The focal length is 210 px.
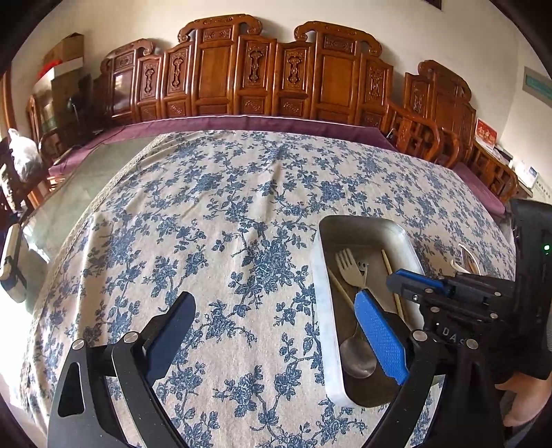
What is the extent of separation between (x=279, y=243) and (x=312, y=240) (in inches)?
1.83

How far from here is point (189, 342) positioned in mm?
184

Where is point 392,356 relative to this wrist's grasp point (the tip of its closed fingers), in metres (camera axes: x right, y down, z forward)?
(0.048, 0.015, -0.064)

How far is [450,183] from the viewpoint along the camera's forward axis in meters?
0.495

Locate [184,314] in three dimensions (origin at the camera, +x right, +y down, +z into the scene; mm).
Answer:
(-46, 41, 95)

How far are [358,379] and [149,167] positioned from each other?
536 millimetres

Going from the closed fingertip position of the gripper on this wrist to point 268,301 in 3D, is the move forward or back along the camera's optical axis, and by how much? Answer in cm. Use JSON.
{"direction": "forward", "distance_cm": 9.5}

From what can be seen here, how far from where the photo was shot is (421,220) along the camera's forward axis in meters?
0.345

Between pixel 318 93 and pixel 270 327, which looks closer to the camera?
pixel 270 327

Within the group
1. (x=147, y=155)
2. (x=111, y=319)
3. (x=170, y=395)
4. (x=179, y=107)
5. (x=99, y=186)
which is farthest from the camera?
(x=179, y=107)

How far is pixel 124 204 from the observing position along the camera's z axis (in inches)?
12.51

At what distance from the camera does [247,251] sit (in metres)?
0.269

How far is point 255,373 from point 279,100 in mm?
1232

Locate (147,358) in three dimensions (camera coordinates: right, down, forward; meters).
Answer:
(-0.049, 0.048, 0.060)

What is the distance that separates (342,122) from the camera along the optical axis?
1.072 metres

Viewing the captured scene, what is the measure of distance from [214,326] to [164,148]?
0.479 meters

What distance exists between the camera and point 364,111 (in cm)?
101.5

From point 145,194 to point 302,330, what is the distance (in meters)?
0.350

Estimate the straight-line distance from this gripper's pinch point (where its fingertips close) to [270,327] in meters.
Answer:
0.096

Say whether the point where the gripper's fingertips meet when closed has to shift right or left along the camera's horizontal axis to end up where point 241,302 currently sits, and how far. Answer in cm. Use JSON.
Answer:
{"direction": "left", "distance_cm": 3.7}

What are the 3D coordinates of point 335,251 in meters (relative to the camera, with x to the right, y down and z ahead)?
(0.079, 0.023, 0.273)

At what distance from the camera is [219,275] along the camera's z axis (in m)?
0.243

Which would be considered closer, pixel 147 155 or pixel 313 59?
pixel 147 155

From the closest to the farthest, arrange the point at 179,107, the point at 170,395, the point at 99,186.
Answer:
1. the point at 170,395
2. the point at 99,186
3. the point at 179,107

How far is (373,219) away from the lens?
25.1 cm

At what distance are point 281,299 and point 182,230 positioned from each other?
0.566 ft

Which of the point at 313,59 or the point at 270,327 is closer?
the point at 270,327
